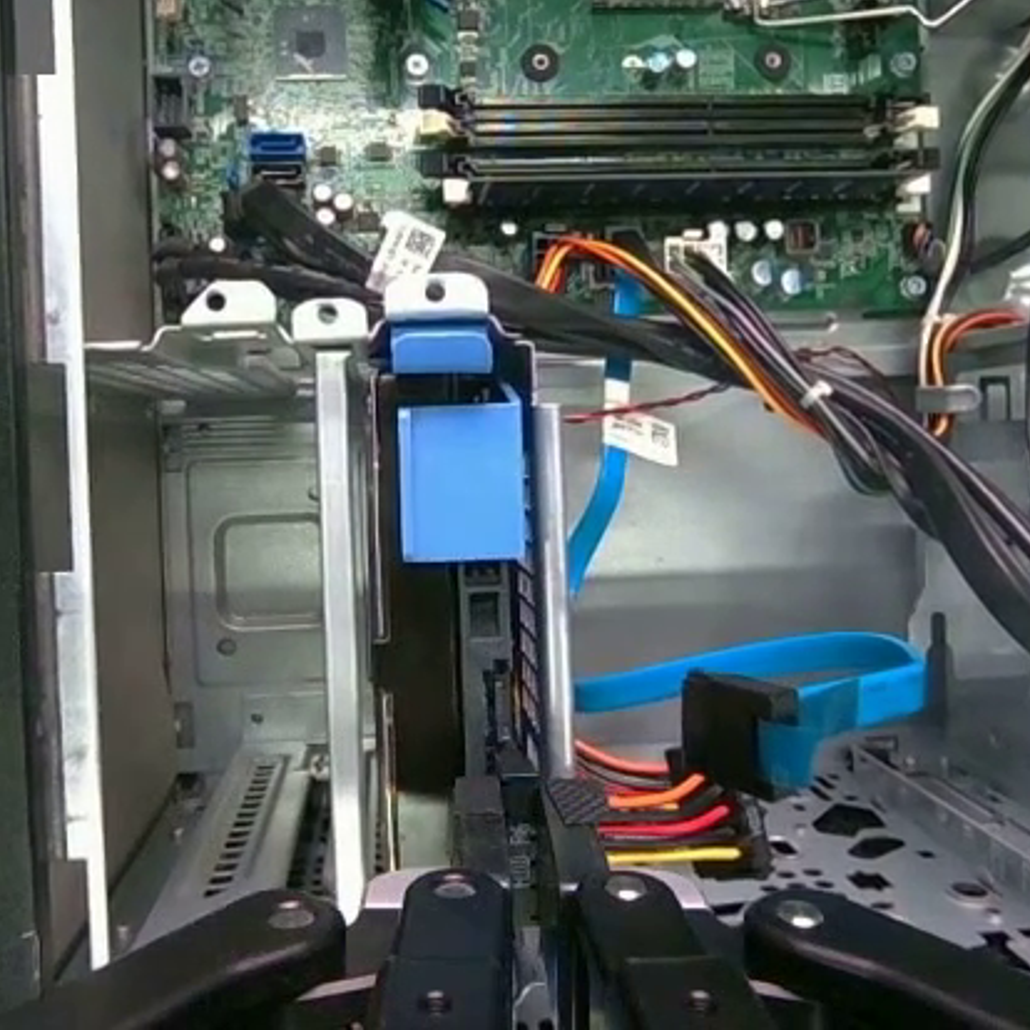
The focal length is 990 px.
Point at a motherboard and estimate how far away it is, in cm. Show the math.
Location: (491, 36)
Edges: (153, 75), (919, 75)
Size in pixels = 919 - 153 = 766 px
True size ≈ 24.3 cm
Distance from the camera = focal length · true size / size in pixels = 990 · 24.3 / 766 = 31.4 cm
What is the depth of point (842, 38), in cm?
31.7
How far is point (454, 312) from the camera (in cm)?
16.4
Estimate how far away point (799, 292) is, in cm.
31.7
